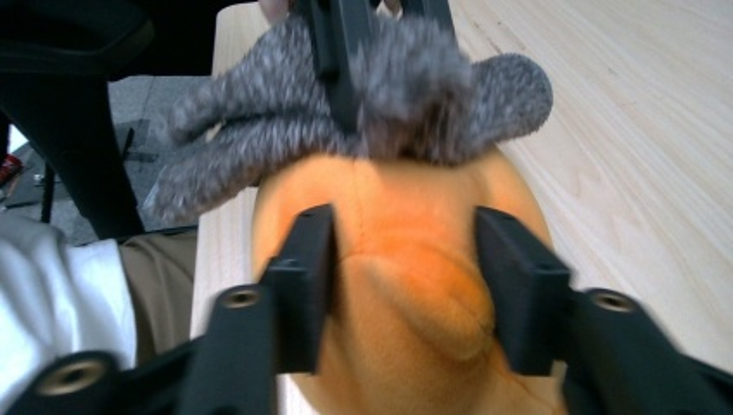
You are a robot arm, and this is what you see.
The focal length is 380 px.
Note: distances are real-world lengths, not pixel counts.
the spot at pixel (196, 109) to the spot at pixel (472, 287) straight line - 10.2 centimetres
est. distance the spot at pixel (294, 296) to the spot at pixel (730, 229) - 27.3 centimetres
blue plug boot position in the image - not in frame
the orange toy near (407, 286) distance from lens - 8.0 centimetres
